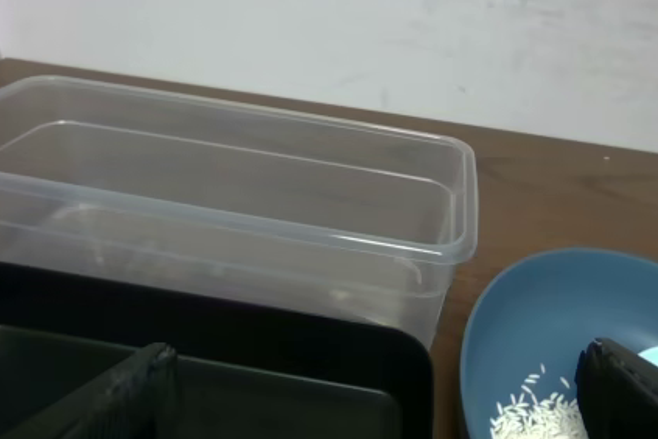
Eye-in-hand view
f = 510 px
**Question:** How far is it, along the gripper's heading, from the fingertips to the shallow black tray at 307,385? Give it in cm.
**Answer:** 13.4 cm

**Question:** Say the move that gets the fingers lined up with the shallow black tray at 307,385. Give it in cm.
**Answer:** Left: 4.2 cm, down: 15.0 cm

